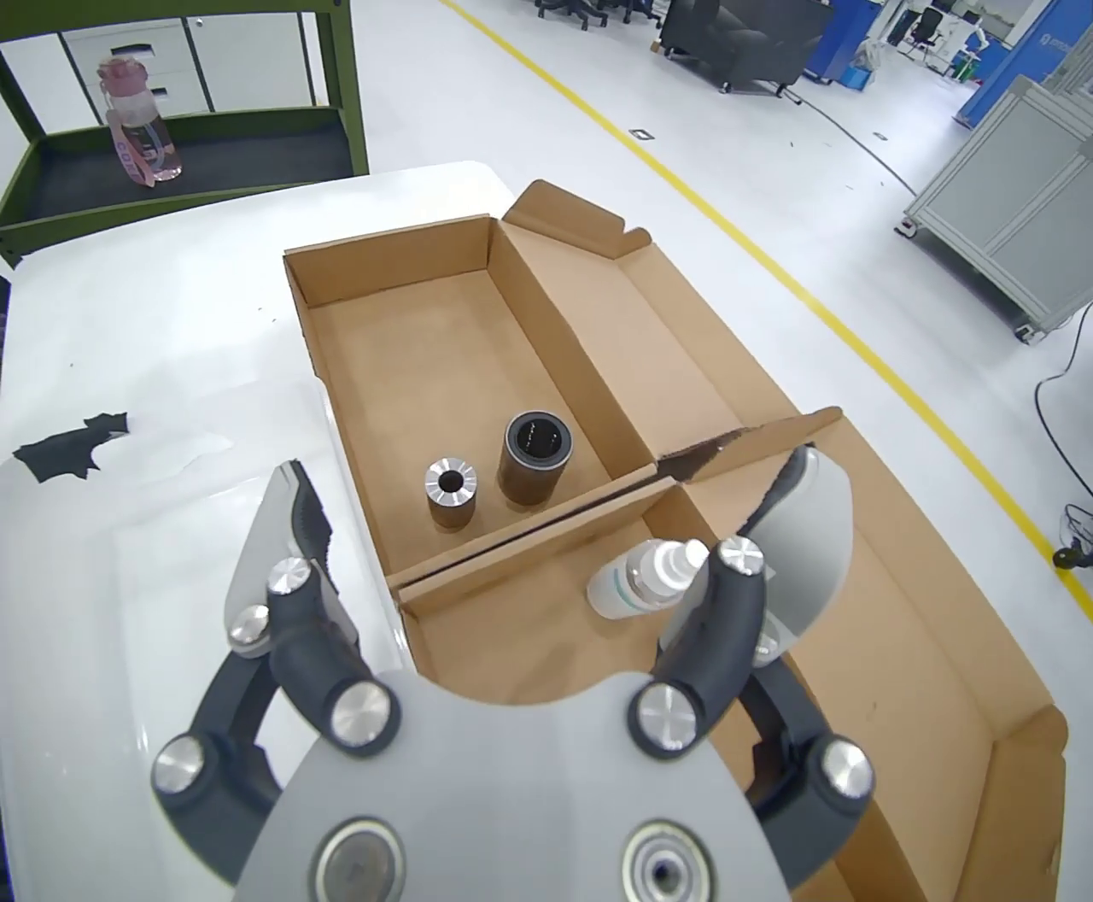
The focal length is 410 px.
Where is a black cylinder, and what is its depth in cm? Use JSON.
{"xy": [535, 459], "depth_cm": 28.7}
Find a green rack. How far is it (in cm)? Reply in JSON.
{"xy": [188, 144], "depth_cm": 83.9}
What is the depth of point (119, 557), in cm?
28.8
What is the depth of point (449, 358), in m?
0.411
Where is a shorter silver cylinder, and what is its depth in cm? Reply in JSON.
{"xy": [452, 495], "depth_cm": 29.1}
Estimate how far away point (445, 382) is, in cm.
39.6
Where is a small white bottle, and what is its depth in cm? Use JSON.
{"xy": [640, 584], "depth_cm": 23.3}
